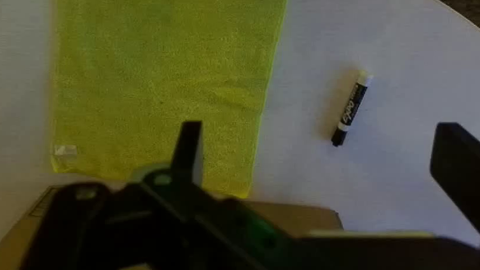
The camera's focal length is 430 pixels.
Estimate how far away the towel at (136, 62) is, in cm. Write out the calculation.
Actual size ≈ 32.1 cm
Edges: (53, 50), (268, 81)
Apparent size = √((268 - 53)² + (81 - 50)²) = 217 px
Distance = focal length · actual size / apparent size = 430 · 32.1 / 217 = 63.6 cm
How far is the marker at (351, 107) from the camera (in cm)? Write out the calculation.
Actual size ≈ 11.8 cm
Edges: (334, 146), (365, 76)
Apparent size = √((365 - 334)² + (146 - 76)²) = 77 px
Distance = focal length · actual size / apparent size = 430 · 11.8 / 77 = 65.9 cm
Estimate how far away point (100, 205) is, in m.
0.103
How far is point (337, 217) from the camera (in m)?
0.672
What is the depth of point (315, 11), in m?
0.602
